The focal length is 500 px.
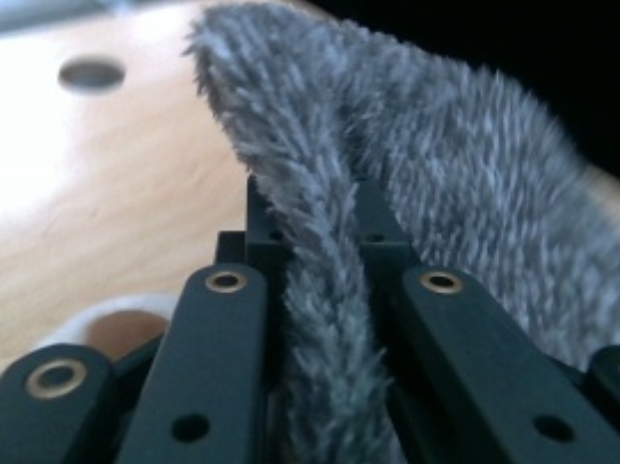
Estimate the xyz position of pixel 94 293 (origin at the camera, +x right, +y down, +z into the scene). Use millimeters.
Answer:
(-108, 31, 243)

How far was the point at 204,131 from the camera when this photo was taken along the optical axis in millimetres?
349

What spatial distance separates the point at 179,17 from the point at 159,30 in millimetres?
36

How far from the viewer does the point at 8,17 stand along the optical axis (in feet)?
4.866

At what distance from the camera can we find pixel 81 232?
0.267 metres

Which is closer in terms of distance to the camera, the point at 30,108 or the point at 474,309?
the point at 474,309

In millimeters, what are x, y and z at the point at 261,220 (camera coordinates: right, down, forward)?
(-9, -2, 96)

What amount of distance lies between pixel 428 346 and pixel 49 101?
0.354 meters

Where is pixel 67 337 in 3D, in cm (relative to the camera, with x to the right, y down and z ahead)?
(-11.3, 4.9, 22.4)

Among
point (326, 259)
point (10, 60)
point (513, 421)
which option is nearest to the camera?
point (513, 421)

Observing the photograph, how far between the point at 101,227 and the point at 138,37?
227mm

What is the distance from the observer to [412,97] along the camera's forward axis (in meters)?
0.163

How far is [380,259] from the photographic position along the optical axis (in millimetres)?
90

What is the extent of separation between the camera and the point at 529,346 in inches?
2.61

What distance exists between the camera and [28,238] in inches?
10.10

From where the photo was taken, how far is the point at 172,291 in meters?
0.253

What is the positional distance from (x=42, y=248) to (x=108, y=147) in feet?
0.299

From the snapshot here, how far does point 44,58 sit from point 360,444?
1.331 feet

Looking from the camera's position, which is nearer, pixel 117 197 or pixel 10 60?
pixel 117 197

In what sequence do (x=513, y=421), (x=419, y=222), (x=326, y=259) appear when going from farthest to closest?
(x=419, y=222) > (x=326, y=259) > (x=513, y=421)

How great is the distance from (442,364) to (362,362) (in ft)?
0.054

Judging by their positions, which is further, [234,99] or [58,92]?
[58,92]

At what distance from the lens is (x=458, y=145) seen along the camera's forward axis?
0.159 m
